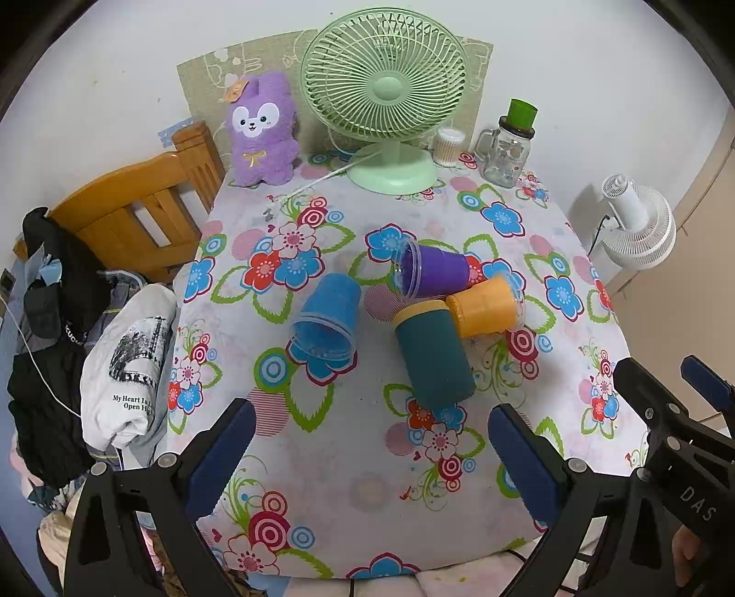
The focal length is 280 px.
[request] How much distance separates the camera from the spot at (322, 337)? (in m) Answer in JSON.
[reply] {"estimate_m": 0.331}
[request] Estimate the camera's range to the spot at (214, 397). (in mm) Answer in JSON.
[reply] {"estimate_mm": 306}
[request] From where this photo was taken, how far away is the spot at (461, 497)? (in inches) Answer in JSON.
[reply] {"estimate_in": 10.2}
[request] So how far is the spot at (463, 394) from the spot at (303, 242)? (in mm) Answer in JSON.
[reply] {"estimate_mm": 312}
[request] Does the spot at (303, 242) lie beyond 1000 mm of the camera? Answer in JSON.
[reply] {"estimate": false}
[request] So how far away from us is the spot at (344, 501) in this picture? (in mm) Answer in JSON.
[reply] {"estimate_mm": 259}
